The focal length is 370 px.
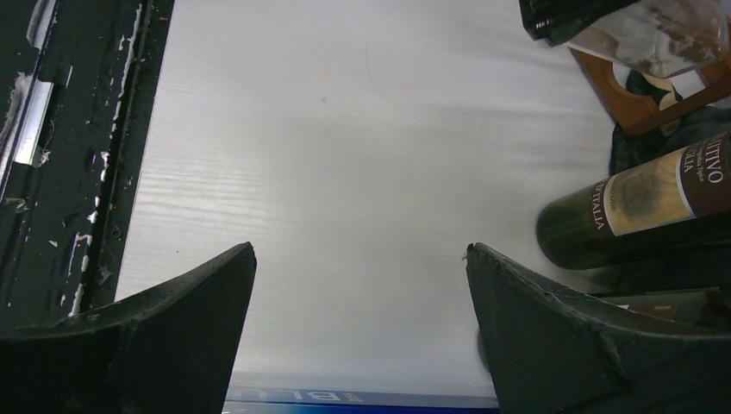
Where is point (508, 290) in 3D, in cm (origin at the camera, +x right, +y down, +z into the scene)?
(4.2, 2.4, 10.7)

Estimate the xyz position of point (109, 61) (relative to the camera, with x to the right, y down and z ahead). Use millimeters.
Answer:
(-212, -122, 308)

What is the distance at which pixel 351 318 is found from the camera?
0.304 m

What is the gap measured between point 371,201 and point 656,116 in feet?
1.112

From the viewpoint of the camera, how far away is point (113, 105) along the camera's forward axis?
29.9 cm

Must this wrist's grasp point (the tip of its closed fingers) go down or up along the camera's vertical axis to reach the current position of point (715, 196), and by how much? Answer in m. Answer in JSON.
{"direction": "up", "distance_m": 0.024}

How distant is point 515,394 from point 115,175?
30.7 cm

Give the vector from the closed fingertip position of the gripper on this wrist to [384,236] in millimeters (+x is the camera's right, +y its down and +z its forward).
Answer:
(20, 9, 182)

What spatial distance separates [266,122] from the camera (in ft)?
1.088

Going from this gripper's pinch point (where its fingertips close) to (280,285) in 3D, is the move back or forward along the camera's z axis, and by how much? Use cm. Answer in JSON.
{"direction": "forward", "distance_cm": 14.7}

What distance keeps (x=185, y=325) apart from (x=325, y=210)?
0.770ft

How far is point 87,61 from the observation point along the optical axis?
0.302m

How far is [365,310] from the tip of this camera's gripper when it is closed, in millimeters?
173

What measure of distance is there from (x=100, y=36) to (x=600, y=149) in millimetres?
522

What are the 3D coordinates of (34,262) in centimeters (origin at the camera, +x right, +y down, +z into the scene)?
(-22.7, 3.7, 25.4)

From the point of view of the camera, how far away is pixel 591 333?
0.224 feet

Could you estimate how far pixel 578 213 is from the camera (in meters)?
0.326

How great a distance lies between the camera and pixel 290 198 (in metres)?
0.318

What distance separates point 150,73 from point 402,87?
23.2cm

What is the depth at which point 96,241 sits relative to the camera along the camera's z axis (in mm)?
271

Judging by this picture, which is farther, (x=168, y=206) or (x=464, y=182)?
(x=464, y=182)

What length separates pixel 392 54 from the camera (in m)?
0.391

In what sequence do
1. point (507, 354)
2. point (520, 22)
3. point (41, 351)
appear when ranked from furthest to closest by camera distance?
point (520, 22) > point (507, 354) > point (41, 351)

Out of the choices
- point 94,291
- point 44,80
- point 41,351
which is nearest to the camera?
point 41,351

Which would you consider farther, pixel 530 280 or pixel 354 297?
pixel 354 297

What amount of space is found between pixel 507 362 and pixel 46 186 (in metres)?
0.323

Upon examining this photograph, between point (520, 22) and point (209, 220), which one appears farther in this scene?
point (520, 22)
